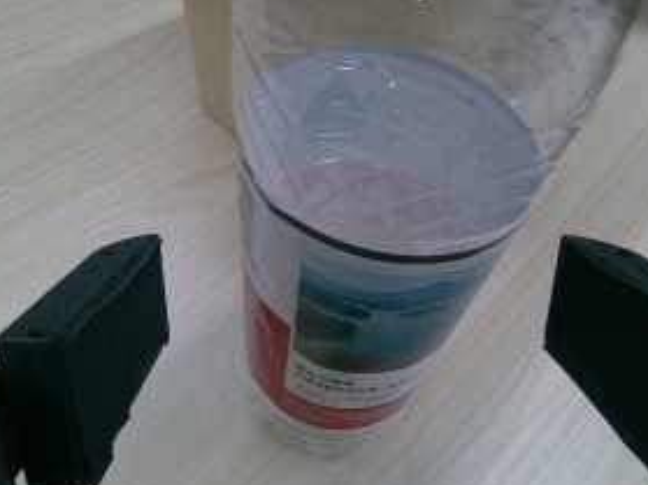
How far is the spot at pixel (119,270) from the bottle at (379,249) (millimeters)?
44 mm
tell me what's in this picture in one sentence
a clear plastic bottle with a red and white label showing a lake landscape stands on a light wood-grain surface between two black gripper fingers, with a beige object behind it.
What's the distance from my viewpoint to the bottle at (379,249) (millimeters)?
87 mm
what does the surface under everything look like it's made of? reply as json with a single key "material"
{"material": "light wood or wood-effect laminate"}
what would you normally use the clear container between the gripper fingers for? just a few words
holding something to drink
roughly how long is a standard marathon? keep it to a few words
about 42 kilometres
